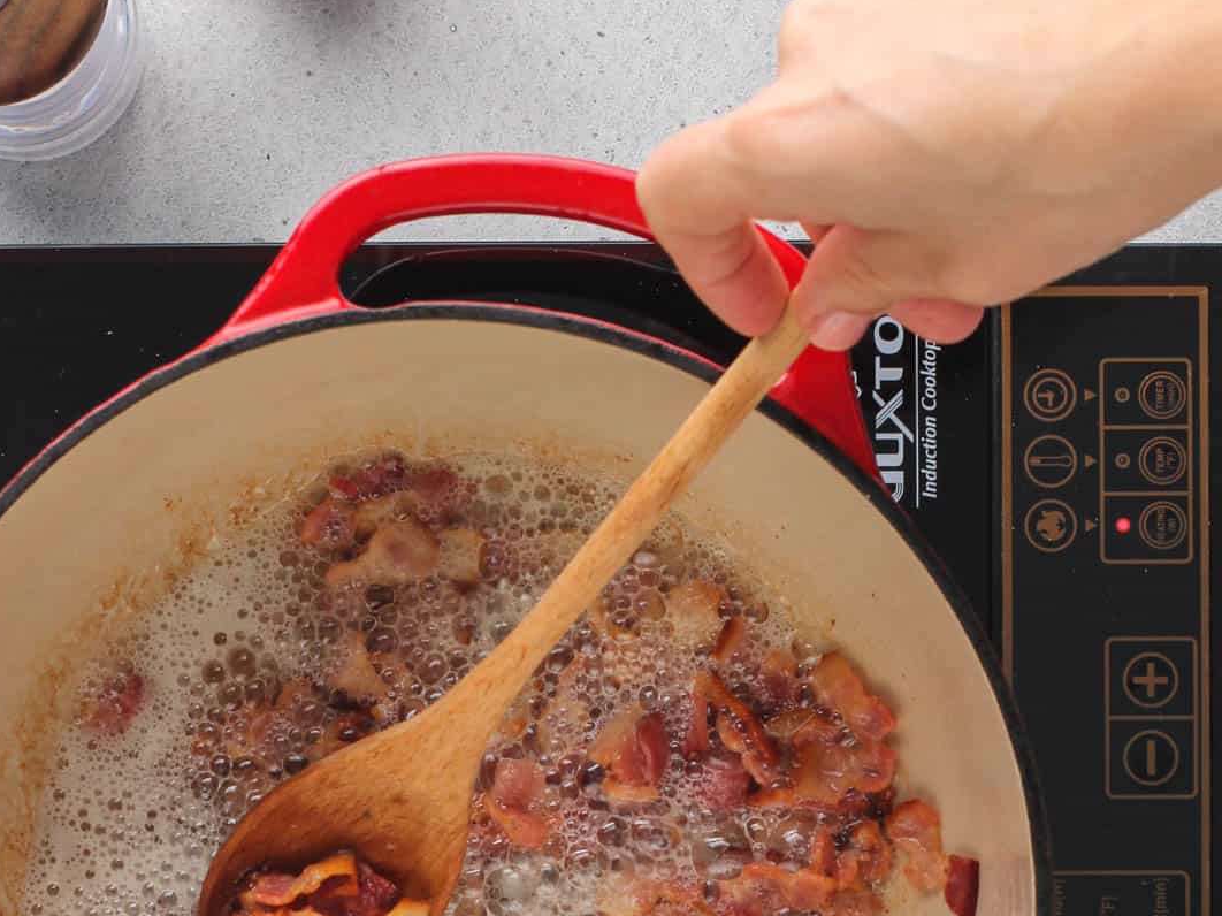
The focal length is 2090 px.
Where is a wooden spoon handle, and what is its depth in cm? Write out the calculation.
Position in the image: (624, 526)
Edge pixels: (459, 716), (799, 322)
Span in pixels = sqrt((799 - 459)^2 + (716 - 322)^2) = 520 px
Actual span: about 10.0 cm
Distance from the camera = focal length * actual span / span in pixels = 2090 * 10.0 / 520 = 40.2 cm
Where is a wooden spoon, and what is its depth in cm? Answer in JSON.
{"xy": [459, 729], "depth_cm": 46.1}
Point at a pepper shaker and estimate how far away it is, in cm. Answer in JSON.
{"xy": [1, 8], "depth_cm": 44.6}
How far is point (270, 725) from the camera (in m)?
0.50
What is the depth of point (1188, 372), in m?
0.48
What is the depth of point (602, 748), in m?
0.50
